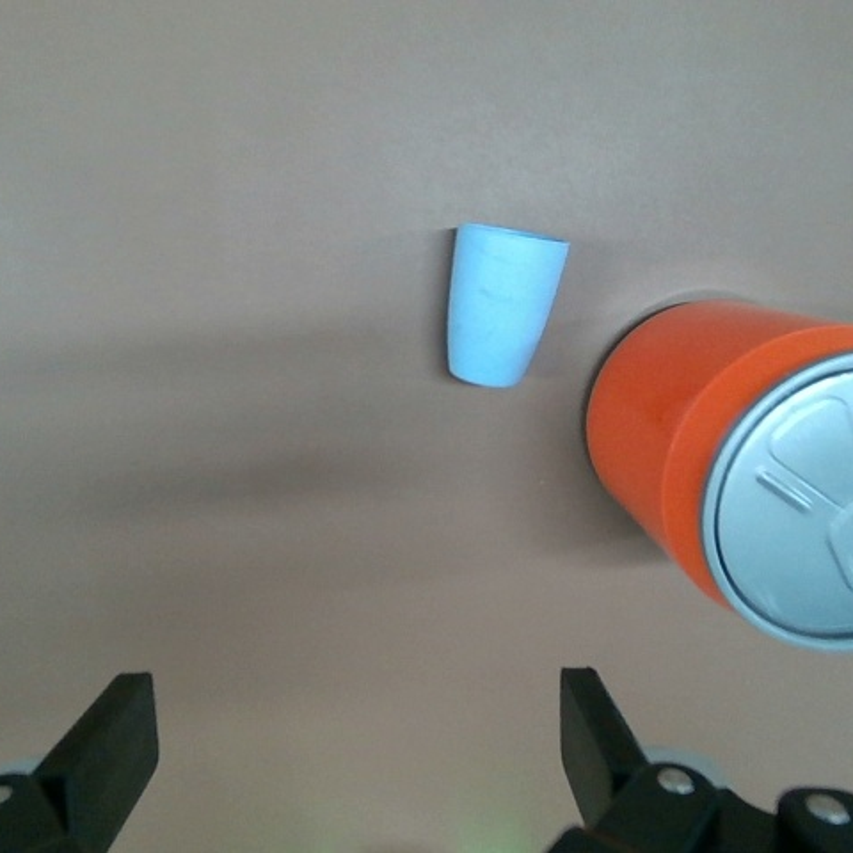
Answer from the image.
### How much length does the small light-blue cup have? Tell me briefly.
I'd say 106 millimeters.

### I'd like to know the width of the small light-blue cup. Tell me briefly.
It's about 68 millimeters across.

### What distance separates the small light-blue cup from the camera? Tell me briefly.
Depth: 450 millimeters.

### Distance from the small light-blue cup @ (x=503, y=271) to the large orange can @ (x=788, y=448)? Tell me briefly.
Close to 201 millimeters.

